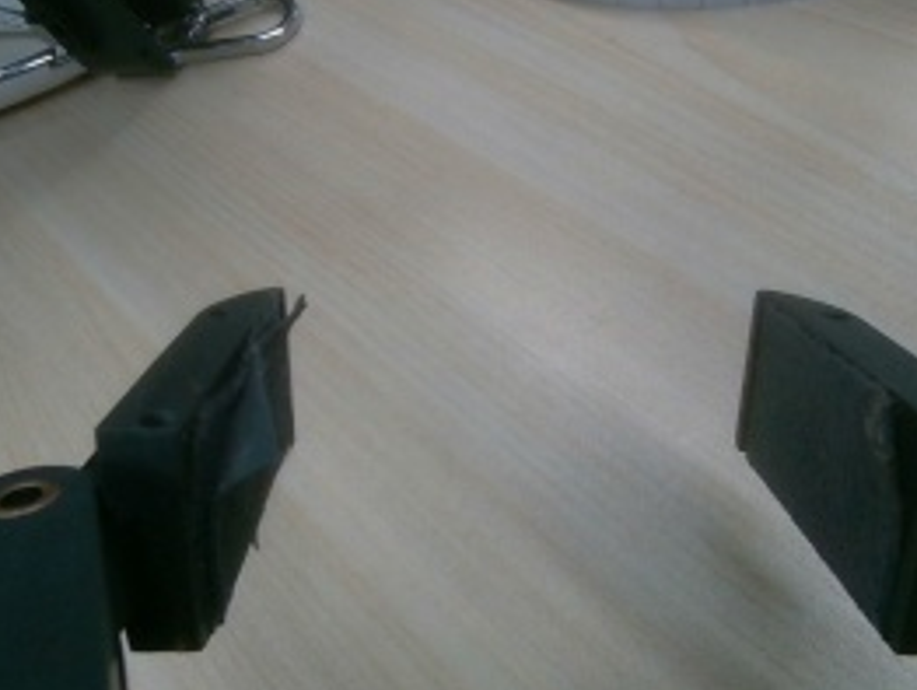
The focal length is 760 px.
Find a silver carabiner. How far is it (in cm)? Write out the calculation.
Location: (204, 47)
Edges: (187, 32), (298, 16)
Apparent size = √((298 - 187)² + (32 - 16)²) = 112 px
Real size ≈ 3.3 cm
Depth = focal length · real size / apparent size = 760 · 3.3 / 112 = 22.4 cm
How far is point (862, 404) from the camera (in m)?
0.07
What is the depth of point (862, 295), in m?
0.14
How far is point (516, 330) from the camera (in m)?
0.15
